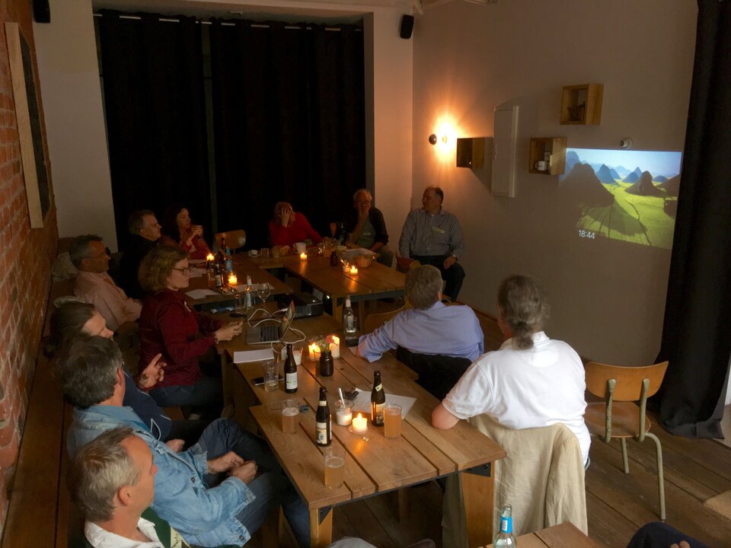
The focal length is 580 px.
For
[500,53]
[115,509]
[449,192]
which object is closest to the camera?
[115,509]

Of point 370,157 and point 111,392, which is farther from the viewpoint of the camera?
point 370,157

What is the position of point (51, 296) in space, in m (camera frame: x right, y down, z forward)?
(-2.14, 0.15, 3.96)

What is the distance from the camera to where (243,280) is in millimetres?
4477

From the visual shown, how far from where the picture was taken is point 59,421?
2.34 m

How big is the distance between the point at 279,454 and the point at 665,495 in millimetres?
2158

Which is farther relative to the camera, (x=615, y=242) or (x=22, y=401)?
(x=615, y=242)

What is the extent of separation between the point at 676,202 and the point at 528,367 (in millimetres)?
2382

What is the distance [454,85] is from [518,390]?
15.1 ft

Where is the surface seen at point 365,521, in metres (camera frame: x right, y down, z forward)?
(0.00, 1.22, 2.86)

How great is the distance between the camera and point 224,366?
324 centimetres

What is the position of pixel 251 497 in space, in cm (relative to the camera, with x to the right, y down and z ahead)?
(-43, 85, 222)

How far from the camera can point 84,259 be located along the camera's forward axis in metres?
3.63

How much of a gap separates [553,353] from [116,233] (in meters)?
4.98

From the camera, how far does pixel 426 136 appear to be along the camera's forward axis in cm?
666

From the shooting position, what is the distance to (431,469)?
2002 mm

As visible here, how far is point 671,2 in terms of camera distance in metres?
3.74

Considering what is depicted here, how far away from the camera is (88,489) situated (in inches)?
56.7

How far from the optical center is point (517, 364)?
2.11 m

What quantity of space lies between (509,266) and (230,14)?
3.91m

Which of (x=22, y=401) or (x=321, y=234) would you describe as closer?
(x=22, y=401)

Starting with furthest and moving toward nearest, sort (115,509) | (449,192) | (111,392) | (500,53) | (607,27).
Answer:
1. (449,192)
2. (500,53)
3. (607,27)
4. (111,392)
5. (115,509)

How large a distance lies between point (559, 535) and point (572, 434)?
1.37 feet
